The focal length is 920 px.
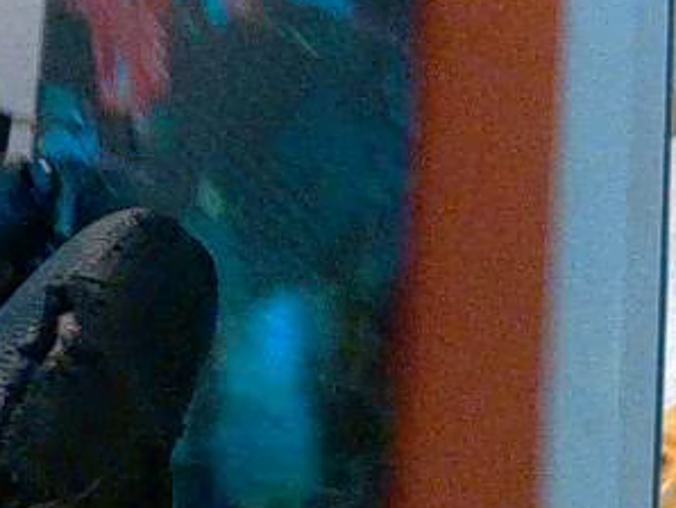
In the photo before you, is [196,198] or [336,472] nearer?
[336,472]

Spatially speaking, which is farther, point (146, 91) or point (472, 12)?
point (146, 91)

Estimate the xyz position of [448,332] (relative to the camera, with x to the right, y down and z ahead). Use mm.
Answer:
(15, 11, 126)

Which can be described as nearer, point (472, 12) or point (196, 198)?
point (472, 12)

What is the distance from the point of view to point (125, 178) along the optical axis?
7.80 inches

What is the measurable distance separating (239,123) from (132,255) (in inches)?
2.87

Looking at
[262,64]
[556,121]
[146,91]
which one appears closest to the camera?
[556,121]

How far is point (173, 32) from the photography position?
181mm

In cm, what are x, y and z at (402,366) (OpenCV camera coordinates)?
(0.9, 1.6, 12.9)

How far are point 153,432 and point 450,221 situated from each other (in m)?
0.06

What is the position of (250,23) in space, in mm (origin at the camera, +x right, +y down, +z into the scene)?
(-15, -39, 157)

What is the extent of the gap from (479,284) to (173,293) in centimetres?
4.7

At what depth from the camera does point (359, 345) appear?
13.4 centimetres

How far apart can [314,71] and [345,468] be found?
5.9 centimetres

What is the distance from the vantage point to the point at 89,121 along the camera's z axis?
8.44 inches

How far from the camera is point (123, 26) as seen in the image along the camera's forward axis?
20.1cm

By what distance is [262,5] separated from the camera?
15.4 cm

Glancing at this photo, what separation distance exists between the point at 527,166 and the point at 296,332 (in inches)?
1.79

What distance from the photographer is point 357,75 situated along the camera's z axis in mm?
133

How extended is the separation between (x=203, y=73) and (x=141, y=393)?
0.10 m

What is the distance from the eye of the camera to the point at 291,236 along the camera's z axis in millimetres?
146

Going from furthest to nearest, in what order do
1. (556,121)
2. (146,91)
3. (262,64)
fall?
(146,91)
(262,64)
(556,121)

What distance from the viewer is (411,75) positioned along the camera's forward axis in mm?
126
